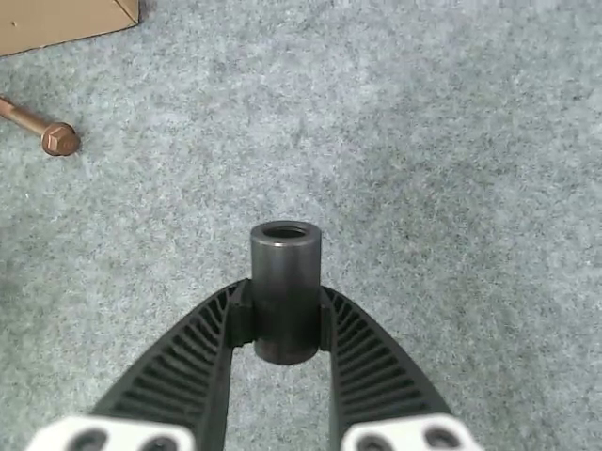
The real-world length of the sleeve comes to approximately 42mm.
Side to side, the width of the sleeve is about 19mm.
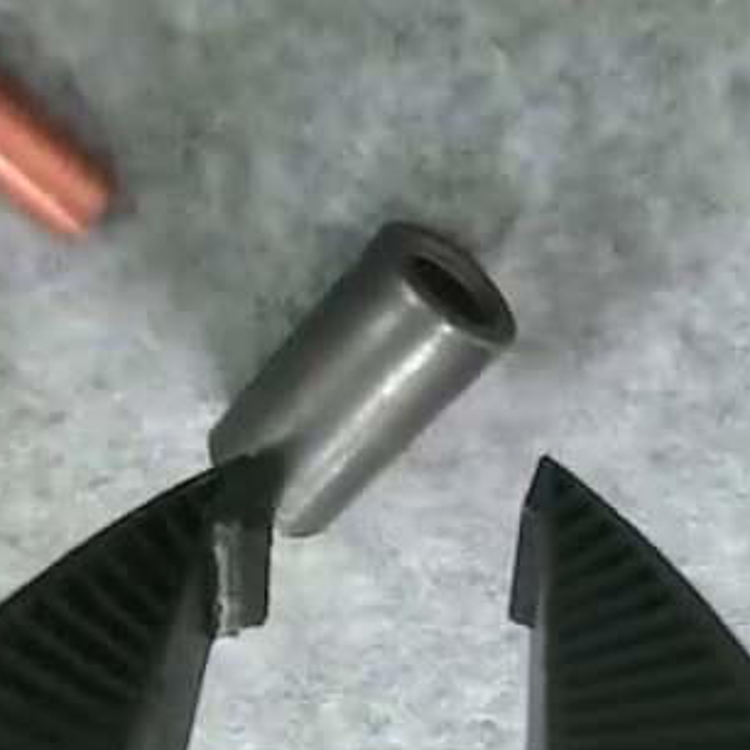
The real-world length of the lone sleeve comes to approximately 30mm.
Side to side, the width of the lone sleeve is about 18mm.
